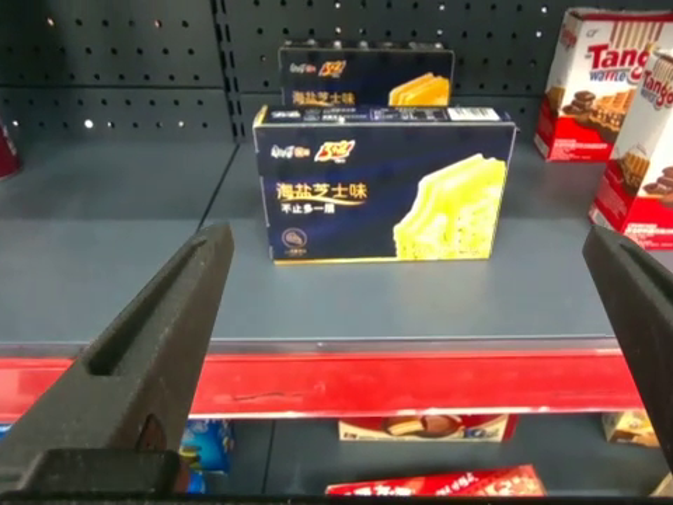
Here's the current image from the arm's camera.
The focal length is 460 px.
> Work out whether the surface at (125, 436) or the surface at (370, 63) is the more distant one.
The surface at (370, 63).
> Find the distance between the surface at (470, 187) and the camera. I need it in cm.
29.2cm.
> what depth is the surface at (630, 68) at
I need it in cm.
38.1cm.
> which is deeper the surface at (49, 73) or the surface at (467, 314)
The surface at (49, 73).
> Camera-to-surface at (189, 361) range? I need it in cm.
9.8cm.
